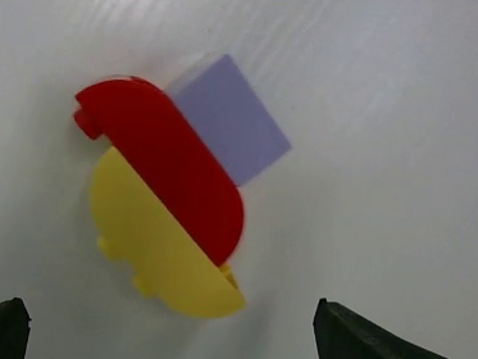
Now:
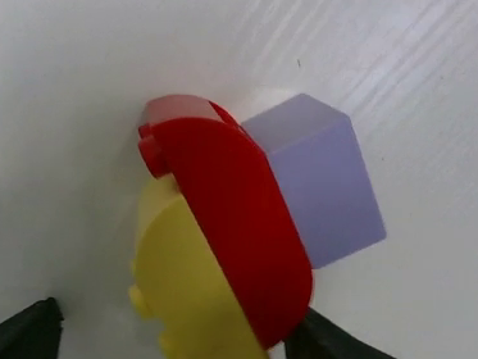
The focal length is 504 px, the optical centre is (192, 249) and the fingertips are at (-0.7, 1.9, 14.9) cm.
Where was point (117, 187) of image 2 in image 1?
[74, 163]
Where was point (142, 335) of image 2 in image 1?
[123, 287]
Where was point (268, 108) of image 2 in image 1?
[182, 70]
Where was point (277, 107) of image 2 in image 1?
[189, 68]
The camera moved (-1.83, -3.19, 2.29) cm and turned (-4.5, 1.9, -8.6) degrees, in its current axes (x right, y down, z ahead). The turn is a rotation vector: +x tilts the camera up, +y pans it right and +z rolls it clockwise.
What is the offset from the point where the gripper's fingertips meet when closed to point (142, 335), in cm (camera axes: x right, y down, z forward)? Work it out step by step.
Same point in image 1: (123, 287)
Lens distortion: small
Without the rotation = (123, 287) rotated by (4.5, -1.9, 8.6) degrees = (104, 236)
Shift in y = 236 - 335 = -99 px
Pixels from centre = 236 - 249 = -13 px
Depth = (focal length · move down - pixels from centre · move ahead) / shift = (504 · (-3.19) - (-13) · 2.29) / (-99) = (-1607.76 - (-29.77)) / (-99) = -1577.99 / (-99) = 15.9 cm
Right of the camera = (x - centre x) · depth / focal length = (142 - 192) · 15.9 / 504 = -1.6 cm
Down from the camera = (y - centre y) · depth / focal length = (335 - 249) · 15.9 / 504 = 2.7 cm
From the fingertips = (right, down, depth) - fingertips = (-1.6, 2.7, 15.9) - (-0.7, 1.9, 14.9) = (-0.9, 0.8, 1.0) cm
Between the fingers? maybe
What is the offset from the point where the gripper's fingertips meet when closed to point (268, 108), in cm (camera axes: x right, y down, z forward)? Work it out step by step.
Same point in image 1: (182, 70)
Lens distortion: small
Without the rotation = (182, 70) rotated by (4.5, -1.9, 8.6) degrees = (196, 23)
Shift in y = 23 - 108 = -85 px
Pixels from centre = 23 - 249 = -226 px
Depth = (focal length · move down - pixels from centre · move ahead) / shift = (504 · (-3.19) - (-226) · 2.29) / (-85) = (-1607.76 - (-517.54)) / (-85) = -1090.22 / (-85) = 12.8 cm
Right of the camera = (x - centre x) · depth / focal length = (268 - 192) · 12.8 / 504 = 1.9 cm
Down from the camera = (y - centre y) · depth / focal length = (108 - 249) · 12.8 / 504 = -3.6 cm
From the fingertips = (right, down, depth) - fingertips = (1.9, -3.6, 12.8) - (-0.7, 1.9, 14.9) = (2.6, -5.5, -2.1) cm
Between the fingers? no
